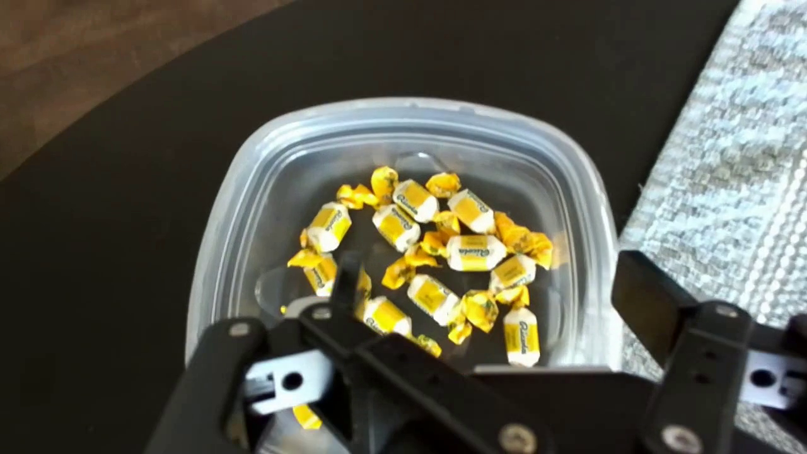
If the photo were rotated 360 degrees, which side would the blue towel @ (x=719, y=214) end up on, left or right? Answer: right
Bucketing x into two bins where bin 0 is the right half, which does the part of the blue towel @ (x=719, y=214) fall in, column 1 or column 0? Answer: column 0
